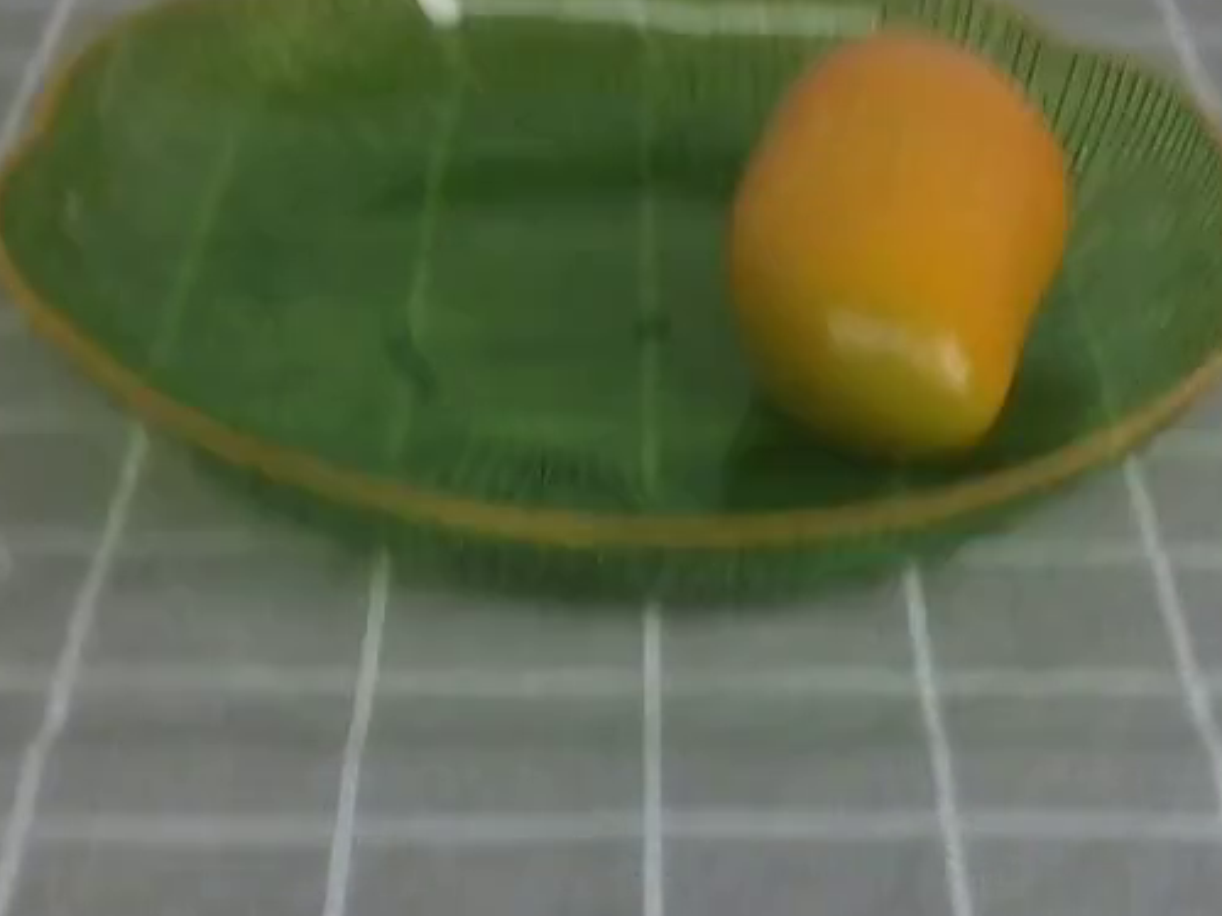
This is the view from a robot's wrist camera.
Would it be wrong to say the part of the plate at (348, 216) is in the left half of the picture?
no
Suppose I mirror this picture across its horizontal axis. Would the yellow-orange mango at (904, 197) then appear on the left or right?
right
